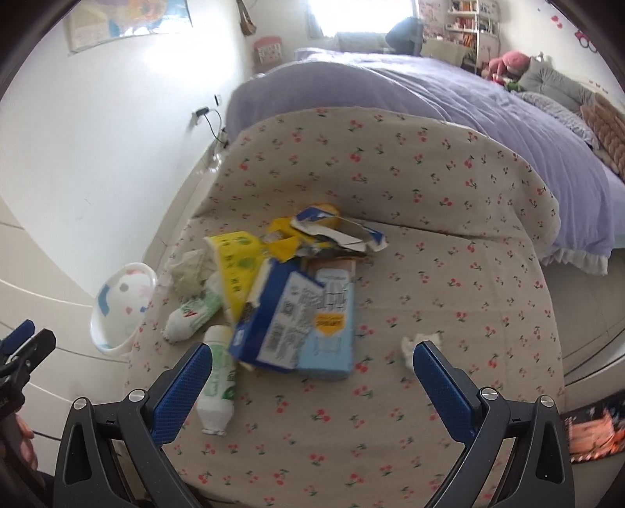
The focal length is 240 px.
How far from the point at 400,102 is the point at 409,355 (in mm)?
303

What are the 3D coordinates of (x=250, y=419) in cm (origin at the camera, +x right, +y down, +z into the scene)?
(-6.5, 14.6, 20.7)

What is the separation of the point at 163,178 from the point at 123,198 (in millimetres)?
273

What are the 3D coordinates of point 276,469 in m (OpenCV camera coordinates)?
(-0.037, 0.188, 0.174)

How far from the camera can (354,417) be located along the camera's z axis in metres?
0.20

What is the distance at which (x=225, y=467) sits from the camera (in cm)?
17.6

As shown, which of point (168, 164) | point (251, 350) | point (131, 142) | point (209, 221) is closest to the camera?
point (251, 350)

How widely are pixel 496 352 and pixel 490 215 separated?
194mm

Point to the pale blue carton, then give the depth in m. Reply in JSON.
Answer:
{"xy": [330, 324], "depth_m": 0.220}

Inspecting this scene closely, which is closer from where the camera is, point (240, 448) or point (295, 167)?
point (240, 448)

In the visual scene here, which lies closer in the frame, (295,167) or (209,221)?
(295,167)

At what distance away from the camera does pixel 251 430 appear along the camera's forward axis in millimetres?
200

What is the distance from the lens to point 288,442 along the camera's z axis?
0.19 m

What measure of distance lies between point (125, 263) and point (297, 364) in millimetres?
766

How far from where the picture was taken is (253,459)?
182 millimetres

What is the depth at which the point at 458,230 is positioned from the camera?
288 millimetres

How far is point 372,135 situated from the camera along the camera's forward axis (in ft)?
0.79

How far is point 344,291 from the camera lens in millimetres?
237
